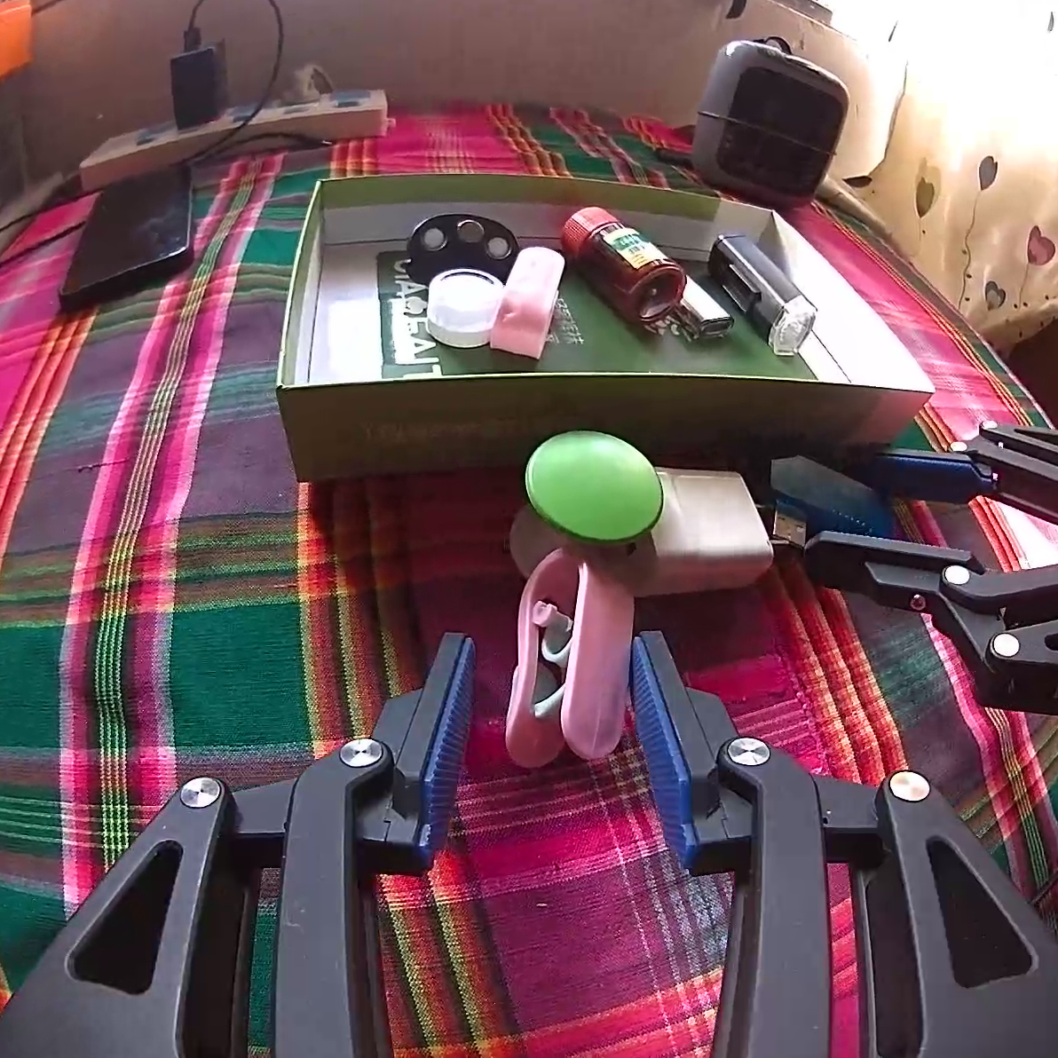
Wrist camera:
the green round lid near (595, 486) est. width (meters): 0.033
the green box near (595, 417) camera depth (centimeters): 15.1
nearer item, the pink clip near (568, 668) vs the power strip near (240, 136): pink clip
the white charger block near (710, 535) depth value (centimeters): 13.6
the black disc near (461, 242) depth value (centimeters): 20.0
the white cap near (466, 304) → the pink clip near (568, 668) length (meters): 0.126
